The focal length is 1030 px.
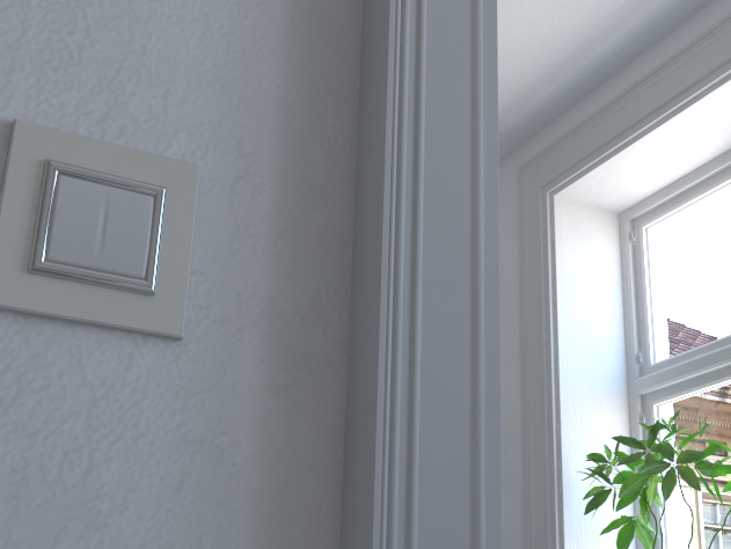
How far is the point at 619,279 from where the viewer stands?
3.63 metres

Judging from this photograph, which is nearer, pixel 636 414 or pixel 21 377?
pixel 21 377

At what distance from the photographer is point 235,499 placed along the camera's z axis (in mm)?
673

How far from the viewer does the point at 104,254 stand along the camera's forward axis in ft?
2.22

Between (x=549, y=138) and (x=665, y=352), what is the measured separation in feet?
2.88

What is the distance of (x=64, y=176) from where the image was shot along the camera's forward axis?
684 millimetres

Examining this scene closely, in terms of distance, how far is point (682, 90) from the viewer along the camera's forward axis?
9.98ft

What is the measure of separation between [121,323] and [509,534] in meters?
2.95

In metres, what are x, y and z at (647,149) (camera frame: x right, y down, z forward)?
(0.91, -0.40, 3.29)

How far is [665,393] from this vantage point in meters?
3.35

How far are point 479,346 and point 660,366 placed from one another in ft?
9.26

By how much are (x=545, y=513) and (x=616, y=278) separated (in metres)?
0.91

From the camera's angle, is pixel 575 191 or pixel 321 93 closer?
pixel 321 93

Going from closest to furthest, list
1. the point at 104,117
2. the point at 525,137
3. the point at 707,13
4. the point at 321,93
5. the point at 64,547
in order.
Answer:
the point at 64,547
the point at 104,117
the point at 321,93
the point at 707,13
the point at 525,137

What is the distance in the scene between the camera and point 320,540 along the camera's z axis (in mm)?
689

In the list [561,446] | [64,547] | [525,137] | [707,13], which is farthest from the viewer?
[525,137]

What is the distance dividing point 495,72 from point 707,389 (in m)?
2.62

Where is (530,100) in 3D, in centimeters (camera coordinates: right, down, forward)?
(57, -61, 358)

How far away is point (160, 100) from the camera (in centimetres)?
75

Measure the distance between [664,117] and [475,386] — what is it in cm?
261

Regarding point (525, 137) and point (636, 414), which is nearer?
point (636, 414)

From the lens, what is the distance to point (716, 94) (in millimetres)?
2970

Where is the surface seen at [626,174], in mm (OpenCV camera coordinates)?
(885, -341, 3448)
